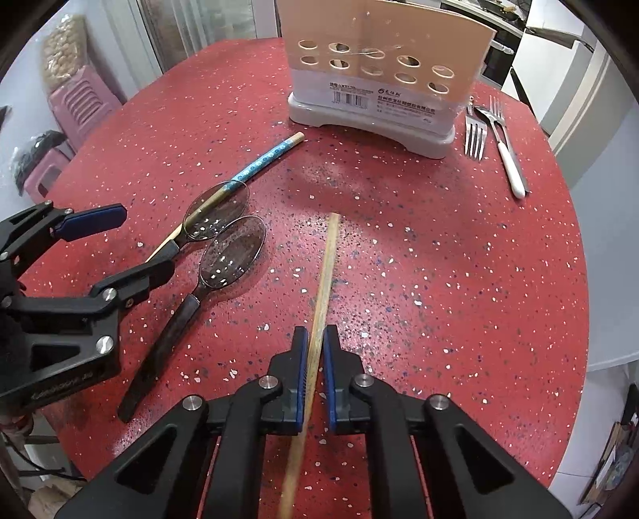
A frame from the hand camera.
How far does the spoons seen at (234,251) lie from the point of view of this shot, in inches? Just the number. 5.6
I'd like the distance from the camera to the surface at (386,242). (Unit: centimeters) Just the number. 15.0
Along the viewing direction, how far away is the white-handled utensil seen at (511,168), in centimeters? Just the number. 16.8
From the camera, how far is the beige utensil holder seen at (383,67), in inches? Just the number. 4.8
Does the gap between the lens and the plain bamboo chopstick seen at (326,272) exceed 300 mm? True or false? false
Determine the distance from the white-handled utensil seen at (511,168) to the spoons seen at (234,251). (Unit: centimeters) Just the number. 26.1
